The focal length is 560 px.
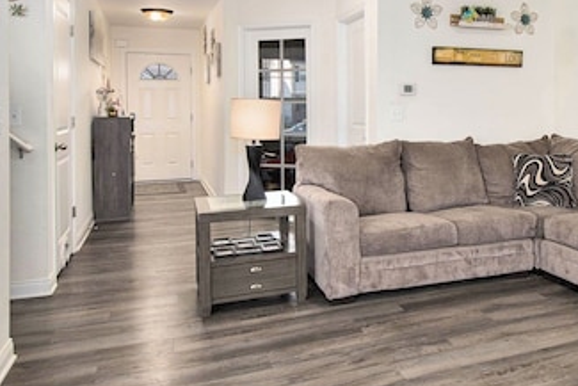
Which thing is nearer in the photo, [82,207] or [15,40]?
[15,40]

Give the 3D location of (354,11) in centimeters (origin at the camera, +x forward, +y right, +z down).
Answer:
(489, 60, -165)

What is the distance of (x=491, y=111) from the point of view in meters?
4.59

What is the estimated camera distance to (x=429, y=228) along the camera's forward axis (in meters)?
3.50

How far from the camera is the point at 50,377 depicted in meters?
2.76

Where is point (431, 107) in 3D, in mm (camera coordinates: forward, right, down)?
(4481, 1192, -711)

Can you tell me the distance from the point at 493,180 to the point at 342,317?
5.57ft

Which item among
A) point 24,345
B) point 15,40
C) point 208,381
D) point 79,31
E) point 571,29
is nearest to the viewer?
point 208,381

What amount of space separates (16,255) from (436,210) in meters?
2.69

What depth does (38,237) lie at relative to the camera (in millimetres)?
3867

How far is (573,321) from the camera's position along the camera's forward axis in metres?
2.95

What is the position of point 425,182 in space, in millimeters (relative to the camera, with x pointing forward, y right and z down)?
(3939, 998, -76)

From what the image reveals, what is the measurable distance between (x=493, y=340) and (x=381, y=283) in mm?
852

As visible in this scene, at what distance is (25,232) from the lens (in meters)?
3.85

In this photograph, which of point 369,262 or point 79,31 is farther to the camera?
point 79,31

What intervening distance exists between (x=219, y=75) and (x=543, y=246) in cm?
422

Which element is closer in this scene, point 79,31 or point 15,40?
point 15,40

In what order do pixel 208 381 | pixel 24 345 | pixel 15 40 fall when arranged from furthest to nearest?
pixel 15 40 → pixel 24 345 → pixel 208 381

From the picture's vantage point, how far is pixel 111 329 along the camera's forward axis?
329cm

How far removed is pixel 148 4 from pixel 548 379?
6.14 m

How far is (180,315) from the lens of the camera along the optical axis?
3.44m

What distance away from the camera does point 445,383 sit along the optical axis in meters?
2.41

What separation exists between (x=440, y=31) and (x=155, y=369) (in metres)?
3.24
